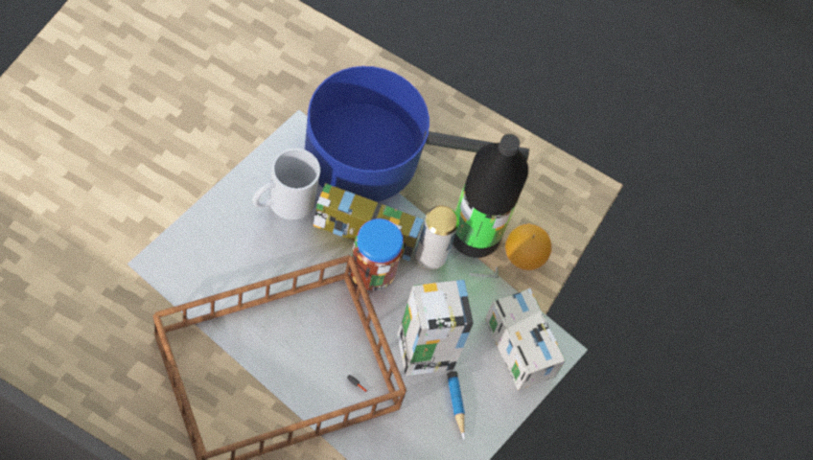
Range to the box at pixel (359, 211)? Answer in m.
2.47
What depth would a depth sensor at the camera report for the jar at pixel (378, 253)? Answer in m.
2.40
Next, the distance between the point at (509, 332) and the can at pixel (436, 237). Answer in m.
0.19
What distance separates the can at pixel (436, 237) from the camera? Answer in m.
2.42
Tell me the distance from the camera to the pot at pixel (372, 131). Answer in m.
2.63
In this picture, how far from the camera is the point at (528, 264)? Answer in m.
2.51
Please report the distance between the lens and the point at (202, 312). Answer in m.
2.45
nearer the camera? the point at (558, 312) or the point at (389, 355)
point at (389, 355)
